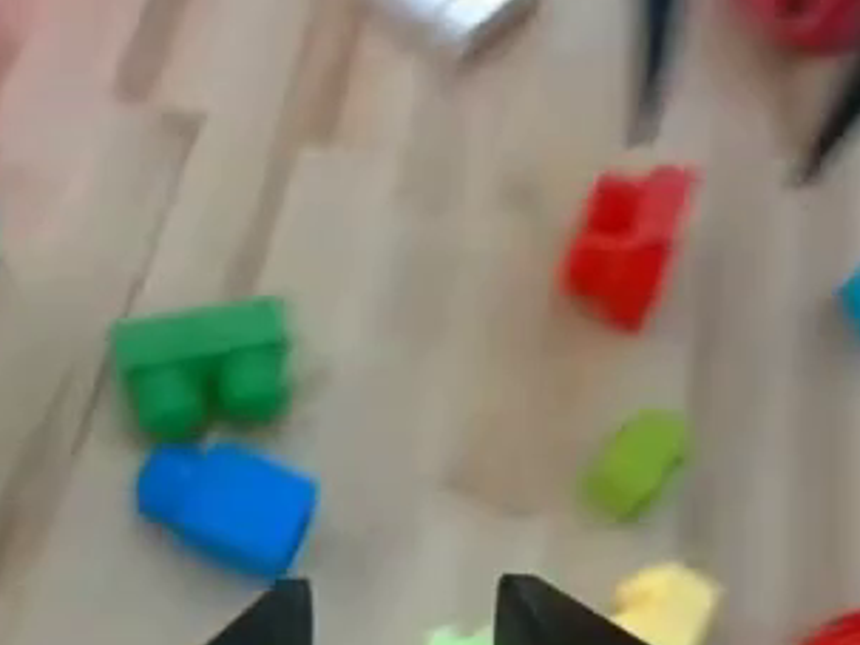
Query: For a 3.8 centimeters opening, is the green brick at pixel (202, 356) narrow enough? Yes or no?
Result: no
